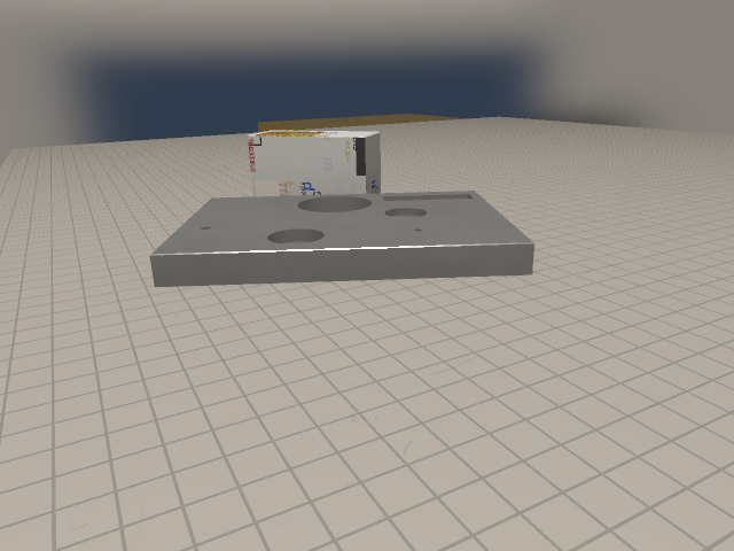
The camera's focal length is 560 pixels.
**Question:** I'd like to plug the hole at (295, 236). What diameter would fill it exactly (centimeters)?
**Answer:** 3 centimeters

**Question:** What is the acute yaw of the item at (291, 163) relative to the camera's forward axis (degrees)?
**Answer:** 71°

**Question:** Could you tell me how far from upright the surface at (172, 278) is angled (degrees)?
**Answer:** 0°

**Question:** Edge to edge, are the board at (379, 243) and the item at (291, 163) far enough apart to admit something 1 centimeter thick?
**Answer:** yes

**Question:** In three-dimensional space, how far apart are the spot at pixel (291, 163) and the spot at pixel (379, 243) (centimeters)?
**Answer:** 17 centimeters

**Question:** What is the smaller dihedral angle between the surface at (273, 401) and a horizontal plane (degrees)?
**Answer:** 0°

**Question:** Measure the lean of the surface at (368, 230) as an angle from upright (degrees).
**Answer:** 90°

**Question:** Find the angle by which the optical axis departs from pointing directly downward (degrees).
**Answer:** 70°

